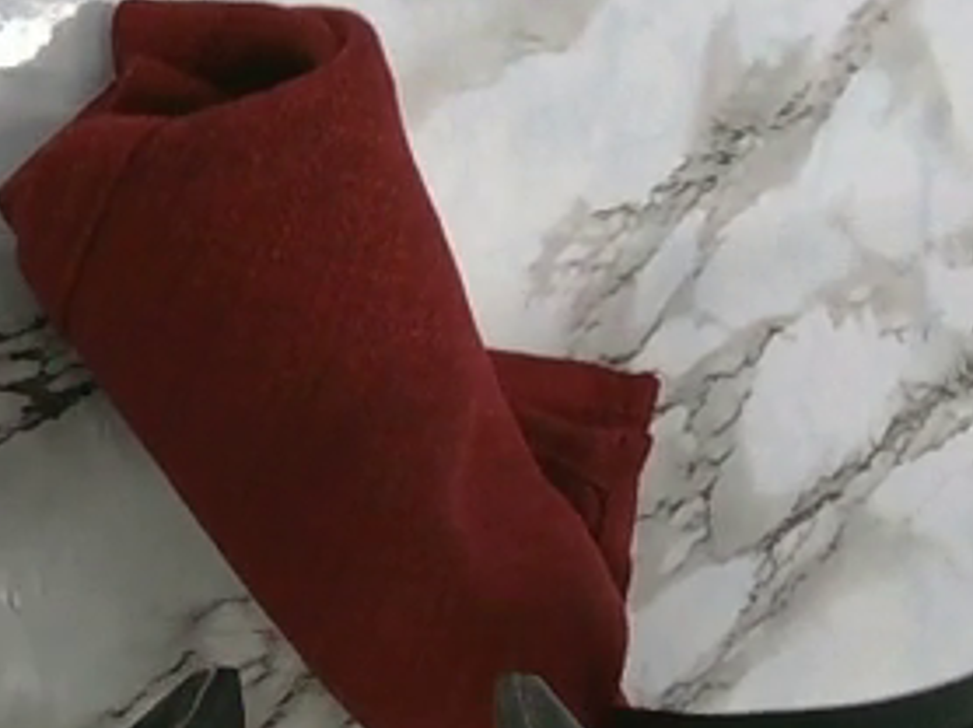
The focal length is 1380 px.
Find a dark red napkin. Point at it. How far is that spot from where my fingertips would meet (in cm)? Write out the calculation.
Where the fingertips would meet: pixel (363, 704), depth ~ 14.9 cm
Dark red napkin: pixel (418, 495), depth ~ 20.6 cm
Ahead = object depth - fingertip depth = 20.6 - 14.9 = 5.7 cm
Right of the fingertips ~ 0.6 cm
Down from the fingertips ~ -2.4 cm
Total distance = sqrt(ahead**2 + right**2 + down**2) = sqrt(5.7**2 + 0.6**2 + (-2.4)**2) = 6.2 cm
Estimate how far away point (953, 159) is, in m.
0.341
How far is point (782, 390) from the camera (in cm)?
31.7
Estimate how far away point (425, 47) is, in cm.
23.1
